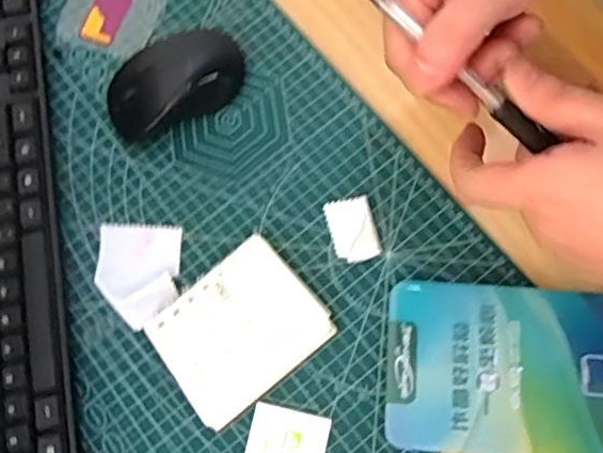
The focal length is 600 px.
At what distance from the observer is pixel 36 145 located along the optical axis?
1.423 ft

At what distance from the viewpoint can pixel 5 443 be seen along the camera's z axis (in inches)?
15.14

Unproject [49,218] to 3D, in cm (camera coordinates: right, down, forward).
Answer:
(-17.5, -0.6, 42.4)

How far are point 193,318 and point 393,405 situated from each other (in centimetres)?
13.8

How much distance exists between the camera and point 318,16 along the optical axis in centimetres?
44.1

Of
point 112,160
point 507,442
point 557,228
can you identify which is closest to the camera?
point 557,228

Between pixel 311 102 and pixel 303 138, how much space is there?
0.028m

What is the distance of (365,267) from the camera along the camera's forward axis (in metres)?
0.408

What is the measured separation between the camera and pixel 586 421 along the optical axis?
35.8 cm

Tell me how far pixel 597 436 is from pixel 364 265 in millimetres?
171

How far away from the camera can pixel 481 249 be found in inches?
15.84

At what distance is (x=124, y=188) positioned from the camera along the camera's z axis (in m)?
0.440

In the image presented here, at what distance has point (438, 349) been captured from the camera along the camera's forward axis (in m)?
0.372

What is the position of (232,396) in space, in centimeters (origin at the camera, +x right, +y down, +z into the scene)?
(-4.4, 10.9, 39.1)

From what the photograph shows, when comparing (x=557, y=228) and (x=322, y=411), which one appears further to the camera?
(x=322, y=411)

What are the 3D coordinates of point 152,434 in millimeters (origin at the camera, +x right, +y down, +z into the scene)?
(-97, 135, 402)

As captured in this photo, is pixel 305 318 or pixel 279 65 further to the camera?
pixel 279 65

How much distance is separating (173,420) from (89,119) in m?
0.226

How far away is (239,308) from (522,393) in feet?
0.595

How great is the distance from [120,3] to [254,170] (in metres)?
0.178

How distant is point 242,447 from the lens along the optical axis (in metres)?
0.393

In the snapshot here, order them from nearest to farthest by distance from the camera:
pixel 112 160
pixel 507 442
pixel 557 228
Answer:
pixel 557 228, pixel 507 442, pixel 112 160
